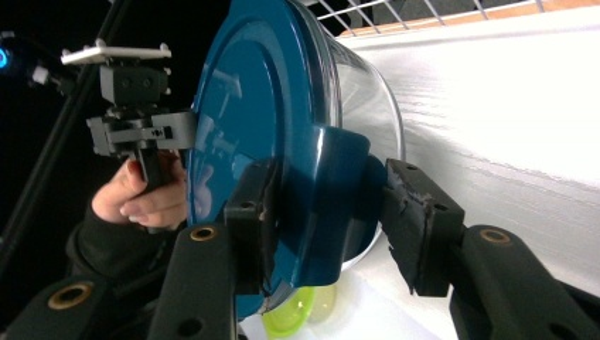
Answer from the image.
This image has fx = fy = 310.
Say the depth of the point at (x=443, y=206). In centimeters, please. 7.2 centimeters
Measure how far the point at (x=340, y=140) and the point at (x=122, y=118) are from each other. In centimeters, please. 23.0 centimeters
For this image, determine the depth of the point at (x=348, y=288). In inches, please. 15.8 inches
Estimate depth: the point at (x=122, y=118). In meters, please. 0.250 meters
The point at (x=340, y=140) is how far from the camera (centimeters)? 8.6 centimeters
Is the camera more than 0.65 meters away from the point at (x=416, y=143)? no
